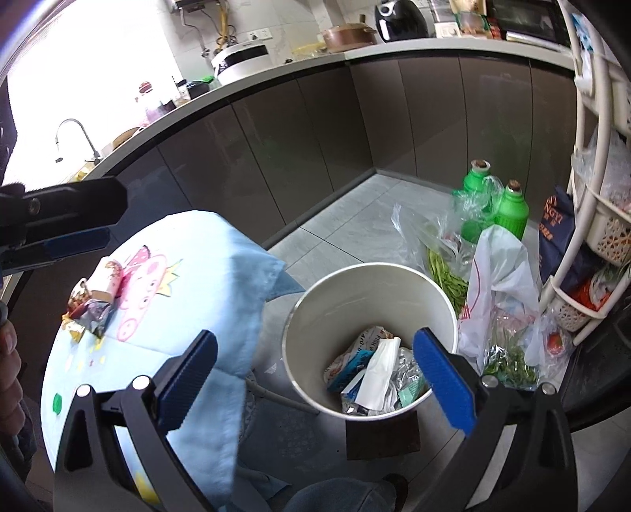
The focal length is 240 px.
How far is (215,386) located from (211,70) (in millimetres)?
1642

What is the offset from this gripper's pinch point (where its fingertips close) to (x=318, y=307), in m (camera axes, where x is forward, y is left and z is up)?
(0.200, -0.001, -0.025)

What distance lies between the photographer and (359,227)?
44.80 inches

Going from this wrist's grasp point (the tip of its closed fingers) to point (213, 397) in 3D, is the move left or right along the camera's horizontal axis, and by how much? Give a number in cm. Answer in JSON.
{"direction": "left", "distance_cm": 7.9}

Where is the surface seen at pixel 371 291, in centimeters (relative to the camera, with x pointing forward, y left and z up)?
(34.2, -7.9, -4.2)

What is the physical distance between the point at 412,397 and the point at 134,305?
1.328ft

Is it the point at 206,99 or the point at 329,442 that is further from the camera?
the point at 206,99

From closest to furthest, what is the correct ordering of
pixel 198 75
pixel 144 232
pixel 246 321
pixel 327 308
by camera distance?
pixel 246 321 → pixel 327 308 → pixel 144 232 → pixel 198 75

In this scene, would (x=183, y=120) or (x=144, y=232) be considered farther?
(x=183, y=120)

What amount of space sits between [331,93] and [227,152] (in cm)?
62.1

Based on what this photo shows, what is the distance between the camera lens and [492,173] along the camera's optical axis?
81.3 centimetres

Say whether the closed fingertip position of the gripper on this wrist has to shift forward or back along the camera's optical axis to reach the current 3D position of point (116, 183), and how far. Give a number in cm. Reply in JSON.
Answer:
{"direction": "back", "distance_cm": 6.3}

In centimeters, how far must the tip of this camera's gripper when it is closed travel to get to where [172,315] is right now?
17.1

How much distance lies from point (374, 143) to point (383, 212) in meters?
0.474

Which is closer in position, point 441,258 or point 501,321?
point 501,321

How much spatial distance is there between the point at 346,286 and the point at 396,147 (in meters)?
1.146

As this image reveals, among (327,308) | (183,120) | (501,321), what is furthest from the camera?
(183,120)

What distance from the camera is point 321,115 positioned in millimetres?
1050

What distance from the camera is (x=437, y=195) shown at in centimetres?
113.4

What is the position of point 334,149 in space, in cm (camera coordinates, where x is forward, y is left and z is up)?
(119.0, -9.3, 60.1)

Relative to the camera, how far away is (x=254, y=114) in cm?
86.3

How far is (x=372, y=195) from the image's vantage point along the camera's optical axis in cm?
129.6

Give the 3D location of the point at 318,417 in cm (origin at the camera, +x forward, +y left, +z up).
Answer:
(65.2, -0.4, -49.1)

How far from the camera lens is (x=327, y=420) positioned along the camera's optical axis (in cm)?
63.8

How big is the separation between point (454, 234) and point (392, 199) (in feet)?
1.905

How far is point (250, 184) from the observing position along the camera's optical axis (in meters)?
0.999

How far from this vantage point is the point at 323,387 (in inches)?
13.50
